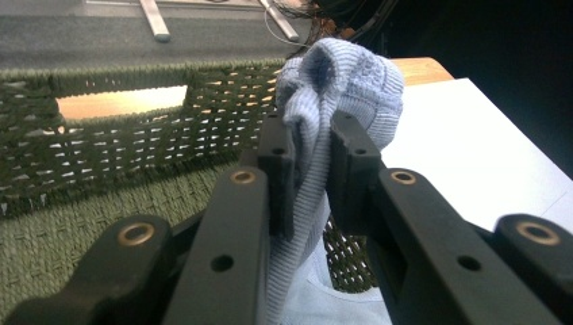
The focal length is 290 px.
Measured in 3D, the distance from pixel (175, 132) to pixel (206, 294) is 22.0 cm.
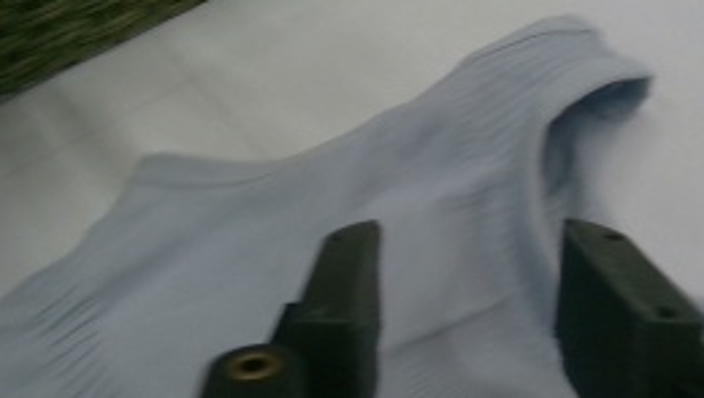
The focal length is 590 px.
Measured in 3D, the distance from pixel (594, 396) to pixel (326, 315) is 4.2 cm.
